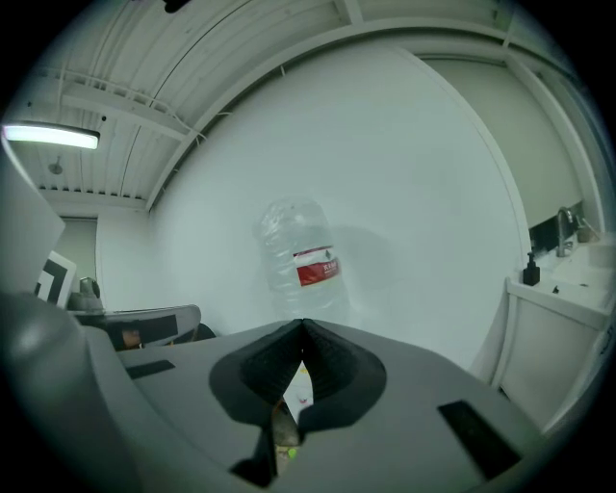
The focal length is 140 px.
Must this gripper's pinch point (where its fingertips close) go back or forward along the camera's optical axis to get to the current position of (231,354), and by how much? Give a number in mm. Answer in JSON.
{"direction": "back", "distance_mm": 52}

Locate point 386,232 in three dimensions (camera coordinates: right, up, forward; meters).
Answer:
(0.339, 0.067, 0.558)

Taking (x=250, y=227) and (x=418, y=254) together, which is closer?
(x=418, y=254)

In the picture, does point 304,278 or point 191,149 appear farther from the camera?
point 191,149

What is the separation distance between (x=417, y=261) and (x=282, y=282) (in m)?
0.533

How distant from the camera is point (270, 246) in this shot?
450 mm

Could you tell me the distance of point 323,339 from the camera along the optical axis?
3.34 inches

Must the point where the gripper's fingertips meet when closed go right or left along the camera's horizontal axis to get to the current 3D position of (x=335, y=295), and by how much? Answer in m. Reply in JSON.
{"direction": "right", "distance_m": 0.099}

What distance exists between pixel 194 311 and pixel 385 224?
25.56 inches

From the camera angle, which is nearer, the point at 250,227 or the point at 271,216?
the point at 271,216

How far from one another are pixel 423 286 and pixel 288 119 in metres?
1.178

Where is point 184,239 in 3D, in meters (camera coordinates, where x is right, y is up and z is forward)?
(-1.290, 0.101, 1.288)

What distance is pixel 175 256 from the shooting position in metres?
1.408

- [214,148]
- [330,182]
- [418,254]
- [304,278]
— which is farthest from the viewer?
[214,148]

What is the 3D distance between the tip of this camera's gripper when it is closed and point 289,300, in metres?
0.342

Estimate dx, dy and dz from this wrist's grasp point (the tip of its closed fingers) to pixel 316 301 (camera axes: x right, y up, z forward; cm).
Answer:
(3.8, -10.1, 29.8)

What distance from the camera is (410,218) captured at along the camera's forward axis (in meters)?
0.514

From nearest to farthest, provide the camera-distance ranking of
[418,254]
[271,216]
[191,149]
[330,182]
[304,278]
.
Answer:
1. [304,278]
2. [271,216]
3. [418,254]
4. [330,182]
5. [191,149]

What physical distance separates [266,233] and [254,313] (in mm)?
647

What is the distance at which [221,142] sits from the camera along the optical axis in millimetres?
1035

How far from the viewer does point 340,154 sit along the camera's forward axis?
629 millimetres

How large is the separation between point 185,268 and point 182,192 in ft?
2.938

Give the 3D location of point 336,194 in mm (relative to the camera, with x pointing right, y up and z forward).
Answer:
(145, 250, 644)

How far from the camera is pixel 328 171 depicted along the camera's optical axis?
0.656 metres

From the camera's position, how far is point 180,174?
141.3cm

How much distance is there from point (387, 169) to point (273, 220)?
0.536 meters

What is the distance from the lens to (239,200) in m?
0.909
